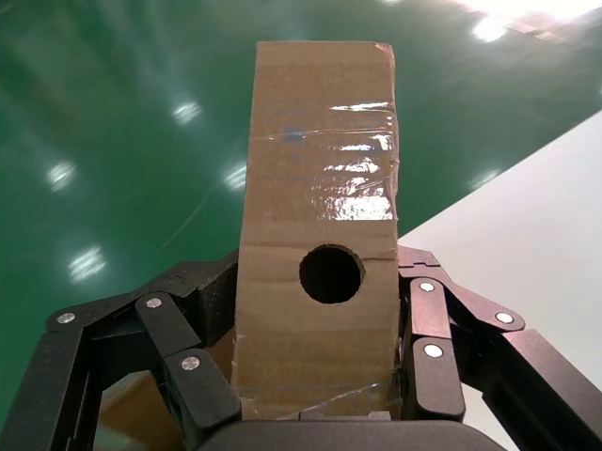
Prompt: Report the depth value at point x=23, y=66.
A. 2.22 meters B. 1.01 meters
Response: B

Prompt: what depth is point x=90, y=268 at
A. 0.68 meters B. 0.40 meters C. 1.14 meters
Response: A

Prompt: More than 2.3 meters between the camera and point x=42, y=76?
A. No B. Yes
Response: A

Prompt: Please verify whether the lens is less than 2.2 meters from point x=115, y=44.
A. No B. Yes
Response: B

